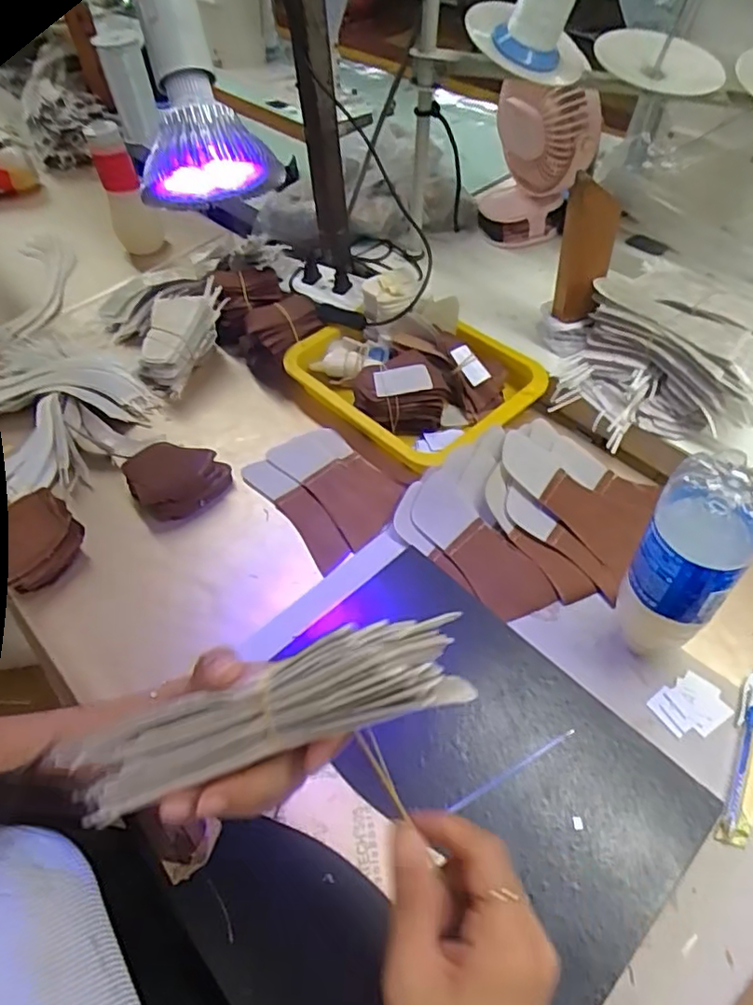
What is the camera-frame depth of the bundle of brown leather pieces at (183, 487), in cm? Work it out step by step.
Edges: (126, 481), (232, 481)
Physical size parallel to the image plane ≈ 11.2 cm
Size in the image = 232 - 126 = 106 px
Focal length ≈ 610 px
Depth = focal length * physical size / size in the image = 610 * 11.2 / 106 = 64.5 cm
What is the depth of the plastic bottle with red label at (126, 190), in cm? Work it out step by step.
Edges: (102, 120), (148, 257)
Physical size parallel to the image plane ≈ 20.5 cm
Size in the image = sqrt((148 - 102)^2 + (257 - 120)^2) = 145 px
Depth = focal length * physical size / size in the image = 610 * 20.5 / 145 = 86.2 cm
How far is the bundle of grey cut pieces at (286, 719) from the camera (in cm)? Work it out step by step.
Edges: (44, 761), (457, 618)
Physical size parallel to the image plane ≈ 19.4 cm
Size in the image = sqrt((457 - 44)^2 + (761 - 618)^2) = 437 px
Depth = focal length * physical size / size in the image = 610 * 19.4 / 437 = 27.1 cm
